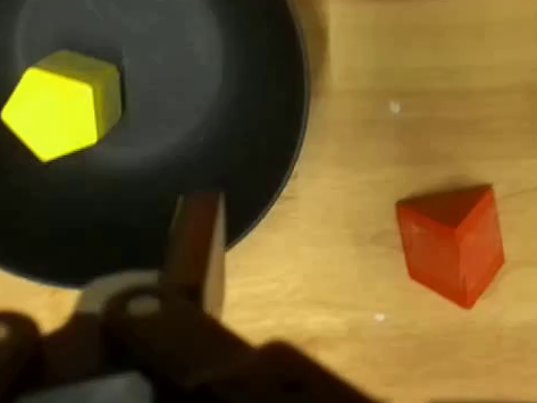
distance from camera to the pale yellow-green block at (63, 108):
33.0 centimetres
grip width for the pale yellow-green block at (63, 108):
4.7 centimetres
